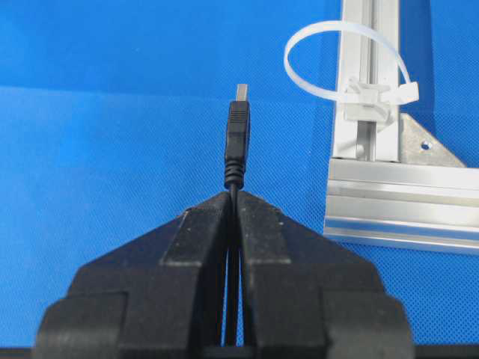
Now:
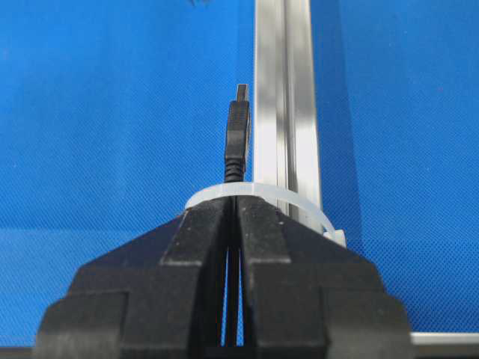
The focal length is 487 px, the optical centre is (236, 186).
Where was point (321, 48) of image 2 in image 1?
out of view
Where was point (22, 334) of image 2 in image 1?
[143, 171]
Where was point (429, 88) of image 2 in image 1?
out of view
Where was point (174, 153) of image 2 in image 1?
[269, 41]
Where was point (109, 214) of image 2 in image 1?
[213, 86]
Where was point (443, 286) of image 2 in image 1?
out of view
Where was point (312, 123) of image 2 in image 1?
[395, 8]
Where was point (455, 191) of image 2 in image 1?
out of view
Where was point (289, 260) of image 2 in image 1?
on the gripper
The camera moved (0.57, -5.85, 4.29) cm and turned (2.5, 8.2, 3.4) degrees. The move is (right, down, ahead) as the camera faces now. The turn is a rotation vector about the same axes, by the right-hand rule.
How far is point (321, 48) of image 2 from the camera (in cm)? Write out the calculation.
Same point in image 1: out of view, so can't triangulate
Estimated depth ≈ 29.4 cm
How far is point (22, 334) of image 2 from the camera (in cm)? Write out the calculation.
Same point in image 1: (143, 171)
Lens distortion: small
Without the rotation = (143, 171) rotated by (-2.5, -8.2, -3.4) degrees = (68, 200)
Parallax in y = 200 − 334 = -134 px
Pixels from centre = 200 − 186 = 14 px
Depth = (focal length × move down − pixels from centre × move ahead) ÷ parallax = (487 × (-5.85) − 14 × 4.29) ÷ (-134) = (-2848.95 − 60.06) ÷ (-134) = -2909.01 ÷ (-134) = 21.7 cm
